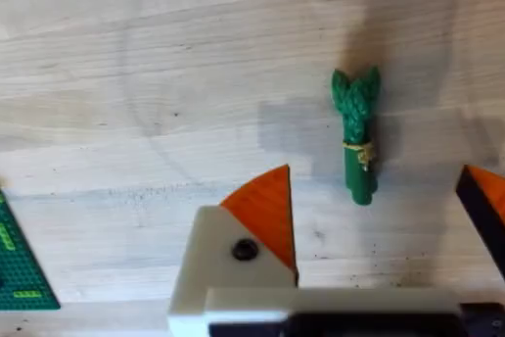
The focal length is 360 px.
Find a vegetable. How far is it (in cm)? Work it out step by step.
Position in the image: (356, 131)
Endpoints: (355, 76), (355, 203)
Size in the image = 203 - 76 = 127 px
Actual size: about 9.6 cm
Depth = focal length * actual size / size in the image = 360 * 9.6 / 127 = 27.2 cm
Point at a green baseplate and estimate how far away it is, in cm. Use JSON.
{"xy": [2, 249], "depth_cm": 37.0}
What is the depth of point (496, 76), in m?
0.251
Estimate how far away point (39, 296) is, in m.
0.396
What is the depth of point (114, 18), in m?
0.267
